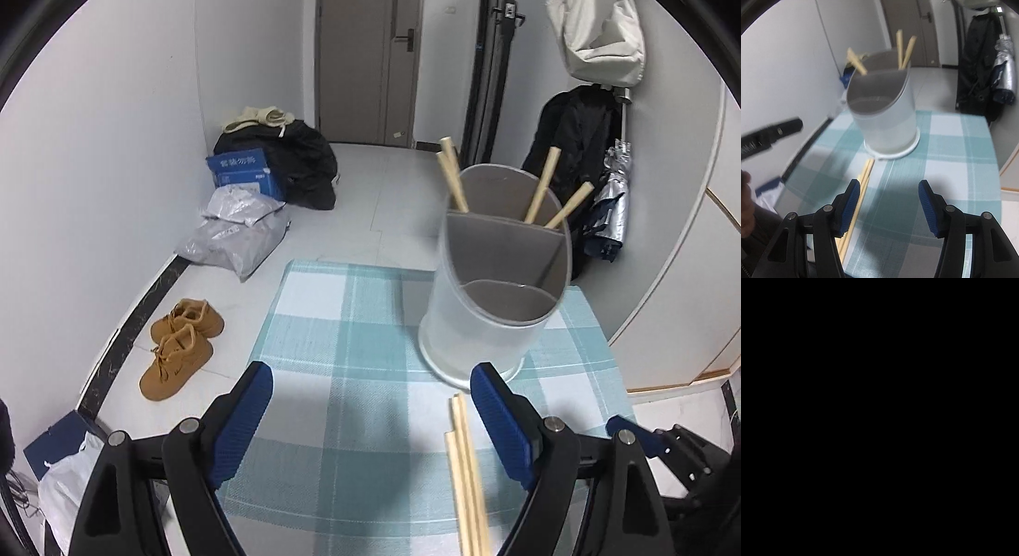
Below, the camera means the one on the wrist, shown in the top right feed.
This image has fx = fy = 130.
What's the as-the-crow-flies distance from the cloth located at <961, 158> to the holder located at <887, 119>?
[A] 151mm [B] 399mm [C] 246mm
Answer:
[A]
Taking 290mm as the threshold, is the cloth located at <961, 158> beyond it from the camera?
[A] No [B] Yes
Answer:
[A]
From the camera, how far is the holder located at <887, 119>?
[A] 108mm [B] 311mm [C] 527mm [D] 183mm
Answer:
[D]
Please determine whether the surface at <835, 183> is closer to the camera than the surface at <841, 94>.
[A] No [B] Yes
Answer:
[B]
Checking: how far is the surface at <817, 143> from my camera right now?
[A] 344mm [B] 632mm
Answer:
[A]
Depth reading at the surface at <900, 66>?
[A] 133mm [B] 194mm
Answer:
[B]
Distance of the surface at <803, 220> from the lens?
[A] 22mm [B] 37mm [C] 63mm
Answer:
[C]
